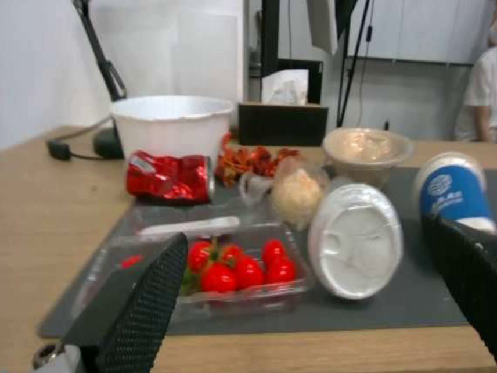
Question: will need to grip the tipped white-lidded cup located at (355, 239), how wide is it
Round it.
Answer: 8 centimetres

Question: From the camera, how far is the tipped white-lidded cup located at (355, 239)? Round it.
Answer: 25 centimetres

